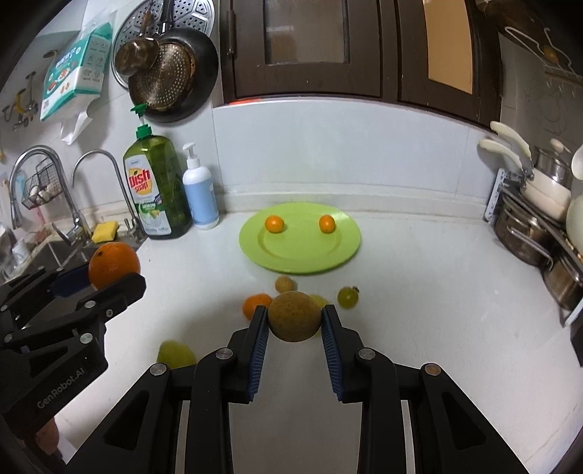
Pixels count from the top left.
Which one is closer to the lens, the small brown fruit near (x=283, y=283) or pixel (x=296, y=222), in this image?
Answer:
The small brown fruit near (x=283, y=283).
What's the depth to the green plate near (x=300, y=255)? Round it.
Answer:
38 cm.
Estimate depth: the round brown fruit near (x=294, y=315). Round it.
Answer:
10 cm.
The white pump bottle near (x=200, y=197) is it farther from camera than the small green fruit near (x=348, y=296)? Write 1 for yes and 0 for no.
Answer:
1
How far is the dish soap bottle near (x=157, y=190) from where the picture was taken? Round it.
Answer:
36 cm.
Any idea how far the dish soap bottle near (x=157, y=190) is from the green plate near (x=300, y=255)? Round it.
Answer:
30 cm.
